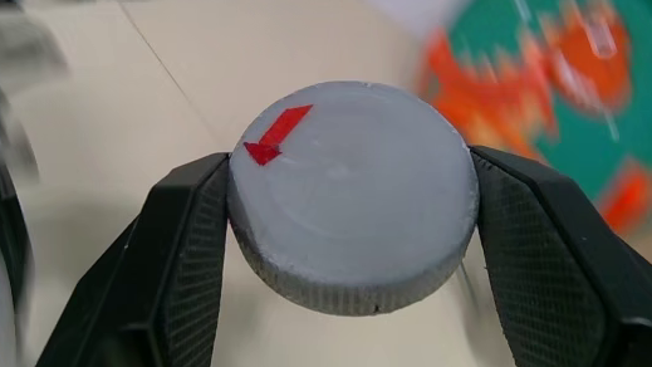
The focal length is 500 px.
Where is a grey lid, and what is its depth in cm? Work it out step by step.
Pixel: (352, 191)
Edges: (229, 198), (478, 198)
Size in the image = 478 − 229 = 249 px
Actual size ≈ 4.7 cm
Distance = focal length × actual size ÷ size in the image = 500 × 4.7 ÷ 249 = 9.4 cm
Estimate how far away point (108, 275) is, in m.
0.07
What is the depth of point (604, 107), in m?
0.45
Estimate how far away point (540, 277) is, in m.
0.07
